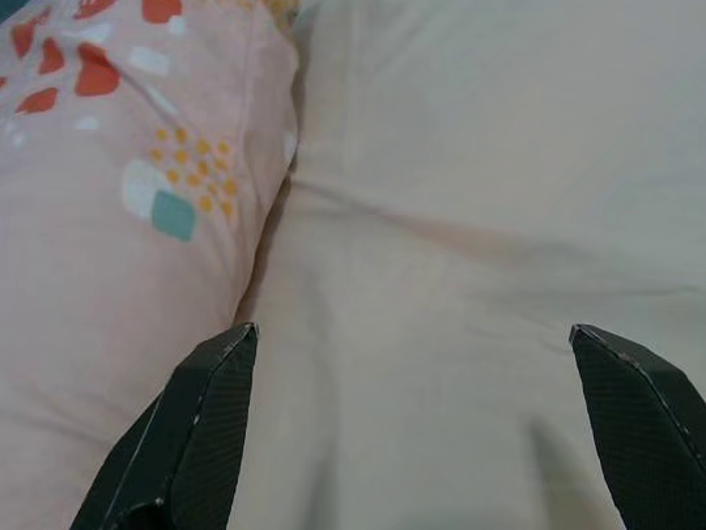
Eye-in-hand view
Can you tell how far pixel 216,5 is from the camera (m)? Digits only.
0.343
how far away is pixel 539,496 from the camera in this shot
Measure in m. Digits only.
0.140
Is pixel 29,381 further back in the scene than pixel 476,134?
nope
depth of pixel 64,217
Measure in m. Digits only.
0.222
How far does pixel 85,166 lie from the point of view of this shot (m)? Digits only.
0.240
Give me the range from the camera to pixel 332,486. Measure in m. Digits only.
0.176
